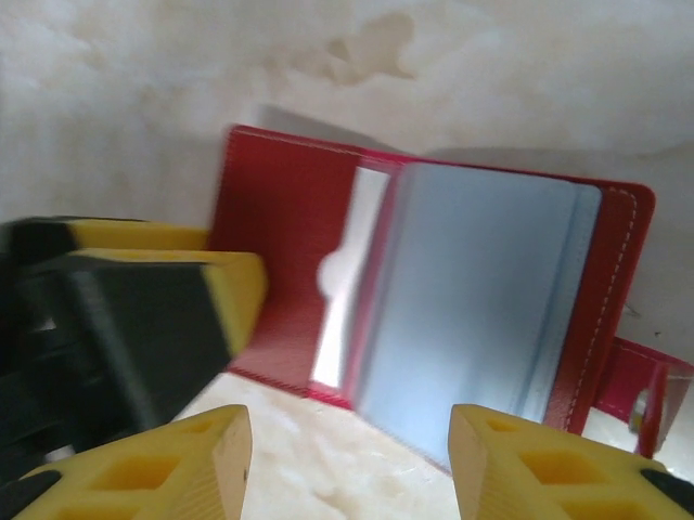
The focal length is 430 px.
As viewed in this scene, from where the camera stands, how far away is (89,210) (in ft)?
0.922

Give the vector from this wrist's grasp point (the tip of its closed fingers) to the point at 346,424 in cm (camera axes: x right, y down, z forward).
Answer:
(-0.1, 3.3, 8.8)

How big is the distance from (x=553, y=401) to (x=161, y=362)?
0.384 ft

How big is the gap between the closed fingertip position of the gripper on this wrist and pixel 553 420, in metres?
0.068

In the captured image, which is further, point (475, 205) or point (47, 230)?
point (47, 230)

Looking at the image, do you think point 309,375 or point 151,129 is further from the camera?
point 151,129

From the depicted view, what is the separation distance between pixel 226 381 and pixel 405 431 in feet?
0.354

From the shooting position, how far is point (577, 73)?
134 mm

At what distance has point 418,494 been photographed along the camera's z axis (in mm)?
165

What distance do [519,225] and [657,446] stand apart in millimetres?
72

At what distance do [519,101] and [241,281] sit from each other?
113 mm

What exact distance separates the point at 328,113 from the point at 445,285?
9.3cm

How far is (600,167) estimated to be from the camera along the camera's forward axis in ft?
0.430

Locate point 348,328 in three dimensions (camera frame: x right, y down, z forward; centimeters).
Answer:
(0.1, 2.5, 16.7)

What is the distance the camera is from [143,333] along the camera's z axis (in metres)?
0.124

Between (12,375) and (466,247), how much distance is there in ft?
0.439

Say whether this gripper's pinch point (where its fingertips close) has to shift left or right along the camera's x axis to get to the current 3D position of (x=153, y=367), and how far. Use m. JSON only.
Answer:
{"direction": "left", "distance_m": 0.059}

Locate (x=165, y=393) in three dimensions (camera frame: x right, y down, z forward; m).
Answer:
(-0.056, 0.040, 0.132)

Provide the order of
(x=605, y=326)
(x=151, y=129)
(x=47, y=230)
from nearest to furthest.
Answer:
(x=605, y=326)
(x=47, y=230)
(x=151, y=129)

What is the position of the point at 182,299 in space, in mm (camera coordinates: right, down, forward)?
(-50, 11, 130)

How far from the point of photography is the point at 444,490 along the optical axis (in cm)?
16.0

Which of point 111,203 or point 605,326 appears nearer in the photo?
point 605,326

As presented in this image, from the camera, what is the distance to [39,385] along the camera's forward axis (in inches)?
4.57

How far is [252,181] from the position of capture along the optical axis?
17.6 centimetres

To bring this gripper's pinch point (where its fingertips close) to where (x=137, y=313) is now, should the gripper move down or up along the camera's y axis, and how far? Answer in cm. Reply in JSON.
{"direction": "up", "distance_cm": 2.1}

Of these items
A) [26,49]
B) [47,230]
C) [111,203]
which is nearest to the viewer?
[47,230]

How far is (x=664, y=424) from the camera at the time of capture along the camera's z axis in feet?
0.376
